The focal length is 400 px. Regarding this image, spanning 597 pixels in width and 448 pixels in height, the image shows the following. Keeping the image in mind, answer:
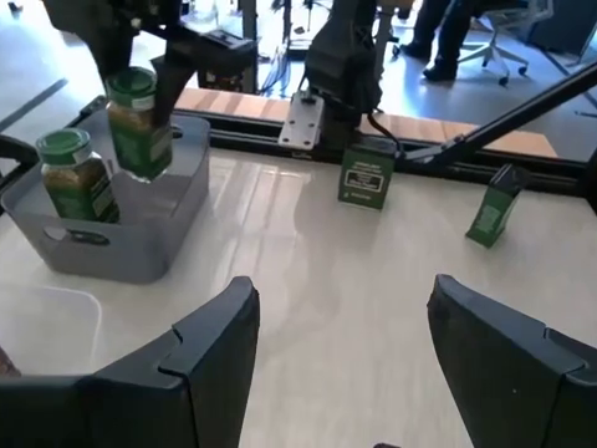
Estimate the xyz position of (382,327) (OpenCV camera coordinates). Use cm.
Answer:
(7.7, 9.6, 36.9)

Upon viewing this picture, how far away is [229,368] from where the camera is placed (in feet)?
0.25

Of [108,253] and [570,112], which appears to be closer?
[108,253]

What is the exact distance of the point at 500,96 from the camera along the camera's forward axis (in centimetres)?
283.8

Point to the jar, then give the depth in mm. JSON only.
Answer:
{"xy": [138, 118], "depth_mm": 359}

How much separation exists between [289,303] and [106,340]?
161 millimetres

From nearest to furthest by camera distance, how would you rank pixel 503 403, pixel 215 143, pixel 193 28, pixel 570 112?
pixel 503 403 < pixel 193 28 < pixel 215 143 < pixel 570 112

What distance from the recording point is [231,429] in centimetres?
8.1

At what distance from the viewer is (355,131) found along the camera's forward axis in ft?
1.80

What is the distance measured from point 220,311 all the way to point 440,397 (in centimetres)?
29.9

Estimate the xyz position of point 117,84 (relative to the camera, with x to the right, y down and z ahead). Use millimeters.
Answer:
(-153, -118, 342)

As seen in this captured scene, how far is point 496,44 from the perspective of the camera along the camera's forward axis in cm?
362.3

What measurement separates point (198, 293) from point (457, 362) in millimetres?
326

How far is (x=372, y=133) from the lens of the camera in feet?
2.12

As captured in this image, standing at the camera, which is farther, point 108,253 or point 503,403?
point 108,253

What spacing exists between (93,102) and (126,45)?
31.7cm

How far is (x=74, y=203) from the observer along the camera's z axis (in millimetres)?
383

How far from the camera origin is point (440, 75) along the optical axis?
2.98 m
